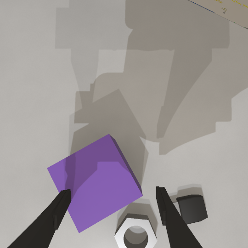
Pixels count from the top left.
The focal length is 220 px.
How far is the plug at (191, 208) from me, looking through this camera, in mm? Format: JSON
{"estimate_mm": 157}

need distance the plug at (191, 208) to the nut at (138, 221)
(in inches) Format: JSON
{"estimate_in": 1.5}

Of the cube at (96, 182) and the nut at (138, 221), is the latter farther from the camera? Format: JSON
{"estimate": true}

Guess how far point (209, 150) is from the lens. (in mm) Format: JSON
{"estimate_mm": 172}

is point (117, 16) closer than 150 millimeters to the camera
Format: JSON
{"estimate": false}

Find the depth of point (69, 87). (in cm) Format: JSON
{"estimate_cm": 18.6}

